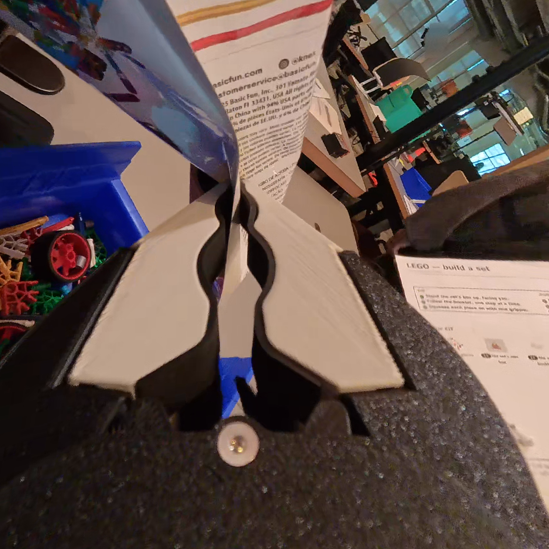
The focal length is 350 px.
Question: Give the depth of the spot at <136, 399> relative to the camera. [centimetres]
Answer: Somewhere near 6.4 centimetres.

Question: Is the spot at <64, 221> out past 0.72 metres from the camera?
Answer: no

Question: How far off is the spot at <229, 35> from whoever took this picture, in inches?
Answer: Approximately 3.3 inches.

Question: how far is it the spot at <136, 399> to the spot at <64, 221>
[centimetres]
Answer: Straight line: 28.9 centimetres.

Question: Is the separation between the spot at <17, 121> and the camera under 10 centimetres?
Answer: no

